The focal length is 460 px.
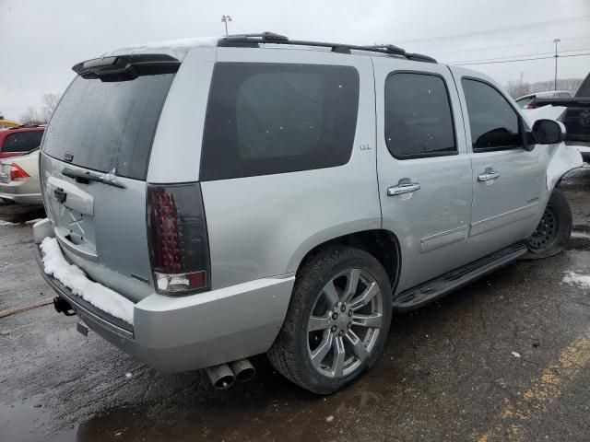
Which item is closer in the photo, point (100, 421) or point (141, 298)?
point (141, 298)

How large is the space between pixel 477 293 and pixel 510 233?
0.59 metres

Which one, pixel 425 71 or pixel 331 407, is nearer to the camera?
pixel 331 407

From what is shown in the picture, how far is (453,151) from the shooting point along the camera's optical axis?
3.27m

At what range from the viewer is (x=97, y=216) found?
7.72 ft

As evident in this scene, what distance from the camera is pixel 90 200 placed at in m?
2.39

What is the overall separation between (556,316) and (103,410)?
3.25 meters

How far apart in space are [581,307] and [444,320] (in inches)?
43.4

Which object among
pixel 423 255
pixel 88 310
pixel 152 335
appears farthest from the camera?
pixel 423 255

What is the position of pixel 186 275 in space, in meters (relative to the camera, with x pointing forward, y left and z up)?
(2.05, 0.48, -0.24)

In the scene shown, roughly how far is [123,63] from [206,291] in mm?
1166

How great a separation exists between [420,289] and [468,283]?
467 millimetres

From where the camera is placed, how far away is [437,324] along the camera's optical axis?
3545 millimetres

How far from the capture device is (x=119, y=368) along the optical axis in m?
3.18

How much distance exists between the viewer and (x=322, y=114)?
8.32 feet

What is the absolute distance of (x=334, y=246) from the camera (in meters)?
2.62

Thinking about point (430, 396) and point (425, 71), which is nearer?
point (430, 396)

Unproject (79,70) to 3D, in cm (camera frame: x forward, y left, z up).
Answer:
(289, 134, 94)

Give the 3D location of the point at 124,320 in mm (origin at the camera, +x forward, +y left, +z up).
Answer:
(2178, 797, -469)

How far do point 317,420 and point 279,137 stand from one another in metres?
1.53

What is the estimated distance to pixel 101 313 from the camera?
231cm

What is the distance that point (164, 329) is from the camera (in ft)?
6.65

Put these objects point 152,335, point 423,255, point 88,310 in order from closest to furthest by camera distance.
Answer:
point 152,335
point 88,310
point 423,255
